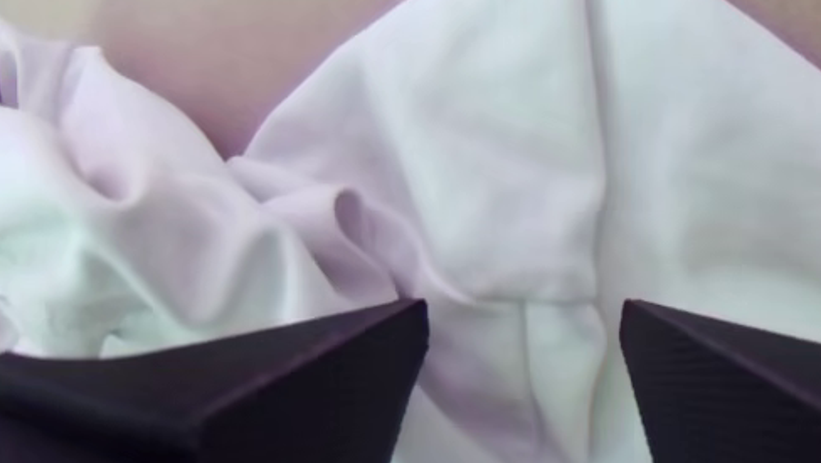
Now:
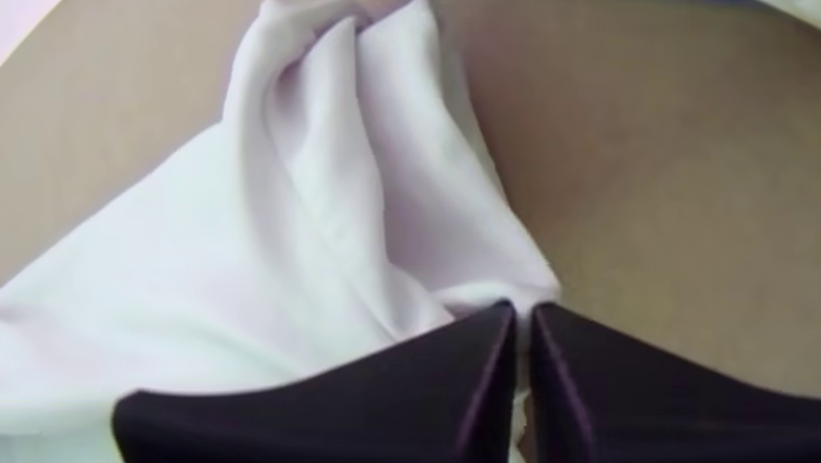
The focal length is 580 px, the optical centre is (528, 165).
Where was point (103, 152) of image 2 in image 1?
out of view
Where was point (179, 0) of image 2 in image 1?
out of view
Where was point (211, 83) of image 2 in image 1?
out of view
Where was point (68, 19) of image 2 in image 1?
out of view
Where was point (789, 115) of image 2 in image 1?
out of view
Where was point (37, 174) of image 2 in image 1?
out of view
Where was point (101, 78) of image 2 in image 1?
out of view
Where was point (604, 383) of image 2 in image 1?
on the gripper
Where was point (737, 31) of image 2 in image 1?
out of view
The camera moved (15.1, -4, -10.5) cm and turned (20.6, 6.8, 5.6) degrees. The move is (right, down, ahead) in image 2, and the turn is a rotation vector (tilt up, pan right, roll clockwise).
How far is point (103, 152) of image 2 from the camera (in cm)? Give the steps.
Match in image 1: out of view, so can't triangulate
Depth by eye ≈ 27.3 cm
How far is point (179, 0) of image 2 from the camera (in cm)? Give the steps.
Match in image 1: out of view, so can't triangulate
Depth by eye ≈ 27.5 cm
